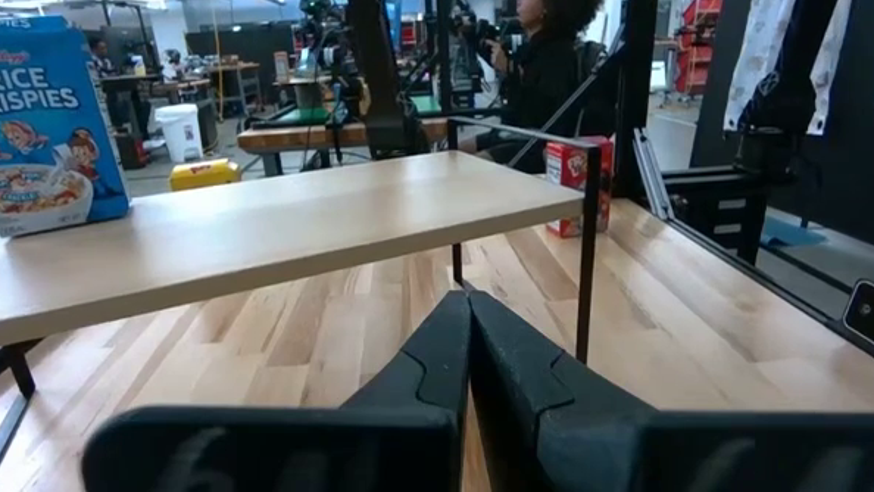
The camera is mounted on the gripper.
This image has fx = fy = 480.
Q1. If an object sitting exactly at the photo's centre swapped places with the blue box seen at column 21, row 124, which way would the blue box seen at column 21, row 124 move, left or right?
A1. right

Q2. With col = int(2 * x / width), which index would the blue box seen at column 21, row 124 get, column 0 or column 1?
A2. column 0

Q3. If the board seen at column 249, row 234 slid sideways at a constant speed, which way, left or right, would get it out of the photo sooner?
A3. left

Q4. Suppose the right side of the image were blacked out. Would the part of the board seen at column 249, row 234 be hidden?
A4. no

